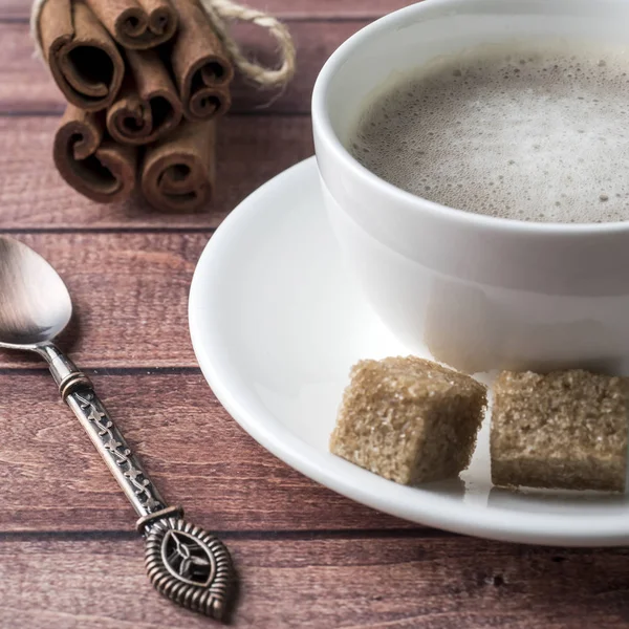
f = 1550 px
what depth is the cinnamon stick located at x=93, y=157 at around 365 mm
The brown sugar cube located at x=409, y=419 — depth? around 261 mm
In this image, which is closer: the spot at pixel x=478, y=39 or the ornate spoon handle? the ornate spoon handle
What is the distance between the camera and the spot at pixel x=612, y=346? around 274 mm
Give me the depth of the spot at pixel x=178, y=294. around 333 mm
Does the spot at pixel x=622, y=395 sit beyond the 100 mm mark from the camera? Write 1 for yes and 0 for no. 1
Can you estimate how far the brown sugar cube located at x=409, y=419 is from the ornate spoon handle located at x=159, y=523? around 47 mm
